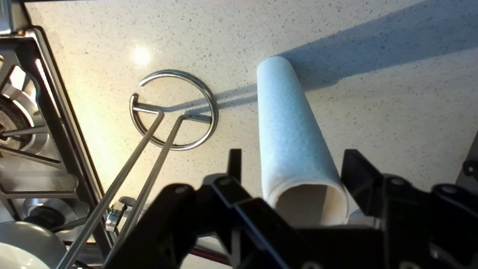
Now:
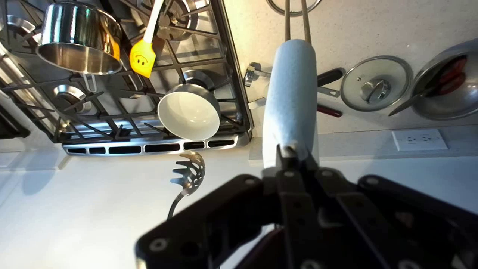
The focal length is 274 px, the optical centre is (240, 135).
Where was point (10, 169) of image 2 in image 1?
out of view
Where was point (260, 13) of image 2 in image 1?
[130, 140]
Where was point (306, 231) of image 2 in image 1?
on the gripper
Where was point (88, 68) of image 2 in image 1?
out of view
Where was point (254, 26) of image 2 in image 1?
[124, 154]
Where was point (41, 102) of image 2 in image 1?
out of view
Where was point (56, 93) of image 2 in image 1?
out of view
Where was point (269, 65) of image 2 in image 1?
[148, 202]
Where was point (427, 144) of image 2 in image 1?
out of view
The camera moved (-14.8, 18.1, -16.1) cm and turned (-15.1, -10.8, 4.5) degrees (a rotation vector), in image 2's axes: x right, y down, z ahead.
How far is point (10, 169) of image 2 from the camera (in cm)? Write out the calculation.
Match in image 1: out of view, so can't triangulate
Depth ≈ 111.6 cm
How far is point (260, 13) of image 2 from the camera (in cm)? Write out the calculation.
Match in image 1: (130, 140)
Lens distortion: small
With the camera's turn undone = (130, 140) rotated by (15.1, 10.8, -4.5) degrees = (182, 75)
Shift in x = 182 - 260 = -78 px
Pixels from centre = 182 - 240 = -58 px
Depth = (focal length × move right - pixels from centre × move ahead) / shift = (274 × (-14.8) - (-58) × (-16.1)) / (-78) = (-4055.2 - 933.8) / (-78) = -4989 / (-78) = 64.0 cm
